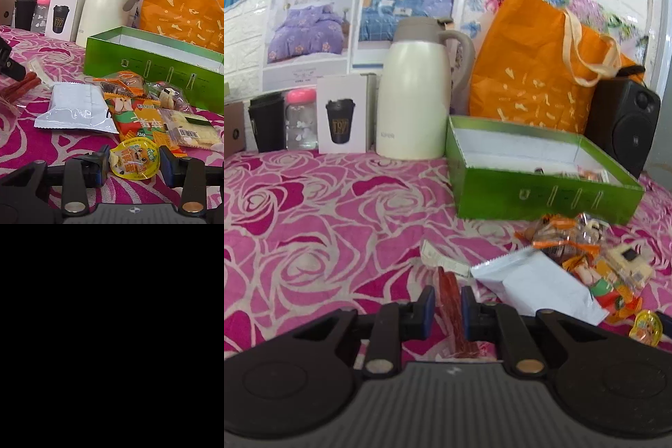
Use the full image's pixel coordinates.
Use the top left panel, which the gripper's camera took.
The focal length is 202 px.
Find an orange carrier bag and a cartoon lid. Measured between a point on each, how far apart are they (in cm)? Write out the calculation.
Orange carrier bag: at (199, 2), depth ≈ 46.6 cm
Cartoon lid: at (134, 161), depth ≈ 13.3 cm
Offset across the image ≈ 34.0 cm
Depth offset = 46.6 - 13.3 = 33.3 cm
Straight-line distance = √(offset across the image² + depth offset²) = √(34.0² + 33.3²) = 47.6 cm
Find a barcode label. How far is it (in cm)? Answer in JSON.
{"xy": [193, 133], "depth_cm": 21.6}
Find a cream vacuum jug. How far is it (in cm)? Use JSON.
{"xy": [107, 5], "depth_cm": 46.5}
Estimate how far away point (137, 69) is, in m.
0.321
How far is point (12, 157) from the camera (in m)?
0.132
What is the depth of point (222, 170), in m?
0.084
